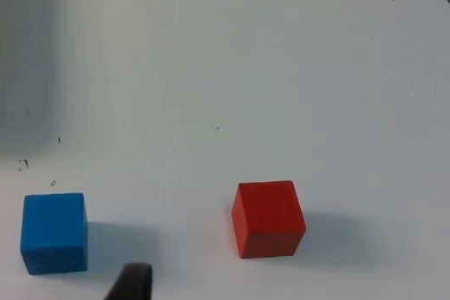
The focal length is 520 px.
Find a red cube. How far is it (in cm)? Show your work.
Location: (268, 218)
Opposite edges: (266, 182), (270, 256)
Span in pixels = sqrt((270 - 266)^2 + (256 - 182)^2) = 74 px
True span: about 6.5 cm
Distance from the camera = focal length * true span / span in pixels = 520 * 6.5 / 74 = 45.7 cm
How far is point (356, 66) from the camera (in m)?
0.619
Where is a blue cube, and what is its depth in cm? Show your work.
Location: (54, 232)
Opposite edges: (53, 194), (53, 273)
Span in pixels = 273 - 194 = 79 px
True span: about 6.7 cm
Distance from the camera = focal length * true span / span in pixels = 520 * 6.7 / 79 = 44.1 cm
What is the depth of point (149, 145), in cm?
53.7
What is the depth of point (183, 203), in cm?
49.6
